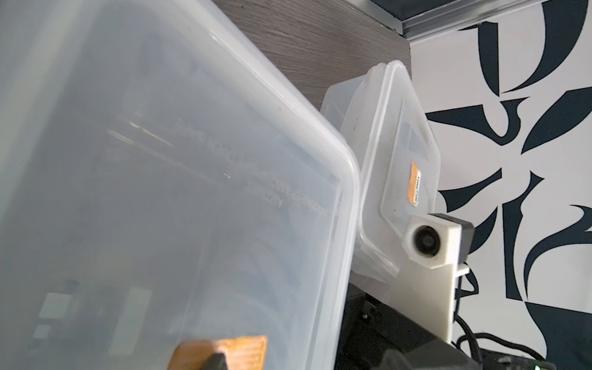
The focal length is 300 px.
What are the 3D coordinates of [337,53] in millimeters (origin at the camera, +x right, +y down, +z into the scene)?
(48, -141, 350)

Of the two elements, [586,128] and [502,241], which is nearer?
[586,128]

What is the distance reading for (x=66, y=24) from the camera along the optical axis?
0.255ft

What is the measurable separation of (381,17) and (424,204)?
11.23 inches

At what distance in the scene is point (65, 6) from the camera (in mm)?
78

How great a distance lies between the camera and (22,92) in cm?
7.1

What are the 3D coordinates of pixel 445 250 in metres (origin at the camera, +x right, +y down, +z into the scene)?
(0.088, 0.036, 0.174)

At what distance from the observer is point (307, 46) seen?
0.31m

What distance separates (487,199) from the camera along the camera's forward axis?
0.53 m

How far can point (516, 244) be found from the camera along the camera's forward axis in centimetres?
51.1

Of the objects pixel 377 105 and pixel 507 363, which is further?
pixel 377 105

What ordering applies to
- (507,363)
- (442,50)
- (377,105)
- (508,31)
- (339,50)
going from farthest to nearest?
(442,50)
(508,31)
(339,50)
(377,105)
(507,363)

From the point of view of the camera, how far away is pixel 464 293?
0.57 metres

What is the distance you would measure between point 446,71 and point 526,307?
41.8 cm

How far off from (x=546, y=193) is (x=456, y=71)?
0.798 feet

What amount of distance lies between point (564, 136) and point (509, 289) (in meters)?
0.25

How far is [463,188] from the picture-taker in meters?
0.56
